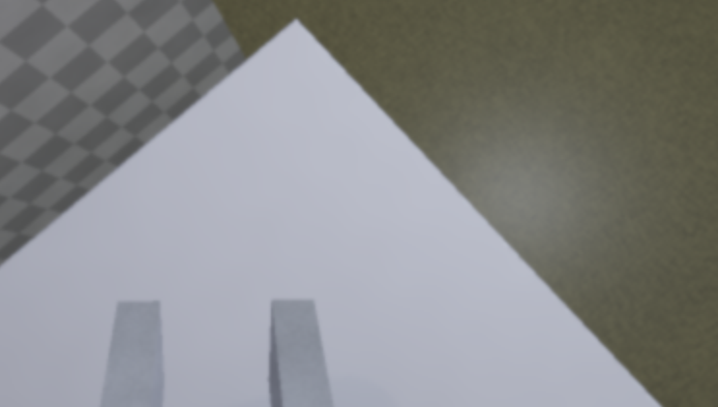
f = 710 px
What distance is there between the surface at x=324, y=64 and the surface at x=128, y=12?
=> about 45.2 centimetres
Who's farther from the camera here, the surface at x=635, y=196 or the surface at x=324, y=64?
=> the surface at x=635, y=196
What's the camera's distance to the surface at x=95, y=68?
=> about 83.3 centimetres
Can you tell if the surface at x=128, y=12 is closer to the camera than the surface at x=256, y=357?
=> nope
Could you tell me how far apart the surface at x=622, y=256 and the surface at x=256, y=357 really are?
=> about 78.2 centimetres
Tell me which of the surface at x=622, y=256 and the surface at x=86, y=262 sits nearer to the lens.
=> the surface at x=86, y=262
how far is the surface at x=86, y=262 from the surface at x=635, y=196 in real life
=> about 85.9 centimetres
